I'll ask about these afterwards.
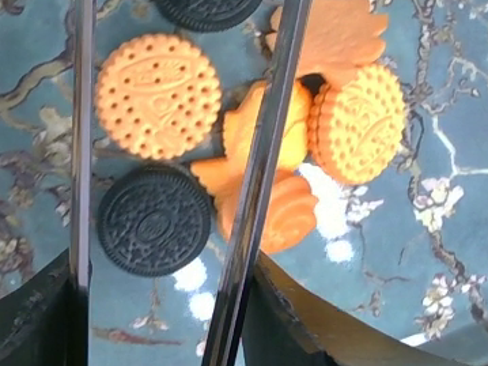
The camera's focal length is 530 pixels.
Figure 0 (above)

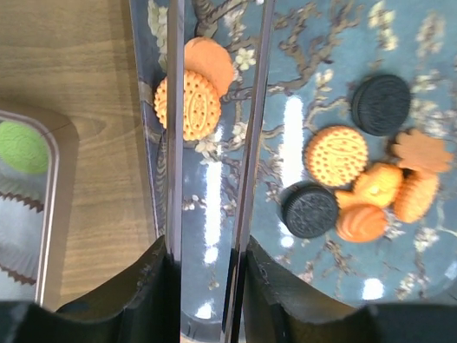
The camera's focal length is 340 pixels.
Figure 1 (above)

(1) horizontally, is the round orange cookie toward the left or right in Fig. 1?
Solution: right
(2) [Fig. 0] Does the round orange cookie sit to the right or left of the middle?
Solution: left
